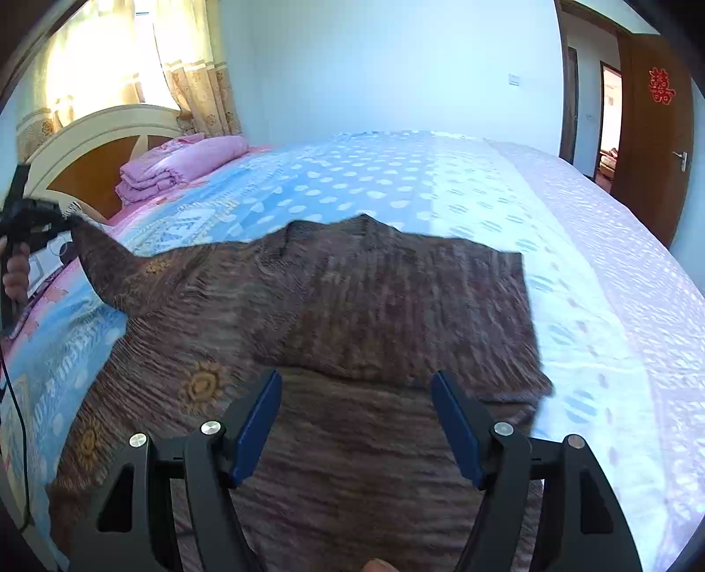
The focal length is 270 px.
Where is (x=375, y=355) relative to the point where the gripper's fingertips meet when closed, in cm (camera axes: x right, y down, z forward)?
(1.3, 0.0, 5.5)

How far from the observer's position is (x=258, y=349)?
202 millimetres

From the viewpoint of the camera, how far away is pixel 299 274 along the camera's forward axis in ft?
0.880

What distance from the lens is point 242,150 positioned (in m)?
1.091

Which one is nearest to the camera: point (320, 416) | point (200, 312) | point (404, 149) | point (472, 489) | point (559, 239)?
point (472, 489)

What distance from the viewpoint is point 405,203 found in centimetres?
38.0

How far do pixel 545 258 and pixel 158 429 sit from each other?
1.372 ft

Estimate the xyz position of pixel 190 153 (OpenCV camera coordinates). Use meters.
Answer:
(-0.675, -0.611, 0.826)

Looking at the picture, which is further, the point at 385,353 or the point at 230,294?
the point at 230,294

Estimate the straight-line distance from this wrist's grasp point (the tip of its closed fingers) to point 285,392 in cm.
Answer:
6.8

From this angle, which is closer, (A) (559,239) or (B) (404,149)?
(A) (559,239)

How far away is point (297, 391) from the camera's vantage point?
0.558 feet

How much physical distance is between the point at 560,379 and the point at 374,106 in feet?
6.957

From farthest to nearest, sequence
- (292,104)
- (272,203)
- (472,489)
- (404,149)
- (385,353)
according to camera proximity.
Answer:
(292,104)
(404,149)
(272,203)
(385,353)
(472,489)

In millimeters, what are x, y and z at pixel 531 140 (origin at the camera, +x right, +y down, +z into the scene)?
(1324, -1226, 1445)

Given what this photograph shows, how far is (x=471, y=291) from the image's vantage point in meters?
0.217

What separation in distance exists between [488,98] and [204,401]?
2.216 meters

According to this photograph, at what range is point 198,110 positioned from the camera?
1.045 metres

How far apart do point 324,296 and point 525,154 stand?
0.947m

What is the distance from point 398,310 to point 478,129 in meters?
2.041

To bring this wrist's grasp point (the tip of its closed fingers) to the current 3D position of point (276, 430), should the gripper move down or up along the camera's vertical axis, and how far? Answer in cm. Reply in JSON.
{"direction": "down", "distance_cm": 4.2}

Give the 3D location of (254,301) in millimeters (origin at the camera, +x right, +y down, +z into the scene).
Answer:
(-98, -1, 248)

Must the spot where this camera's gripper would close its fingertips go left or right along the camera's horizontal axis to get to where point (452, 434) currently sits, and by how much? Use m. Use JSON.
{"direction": "right", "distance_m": 0.032}

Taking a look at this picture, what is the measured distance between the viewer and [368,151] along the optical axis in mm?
714

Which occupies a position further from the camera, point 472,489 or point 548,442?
point 472,489

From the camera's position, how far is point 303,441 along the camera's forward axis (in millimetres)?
143
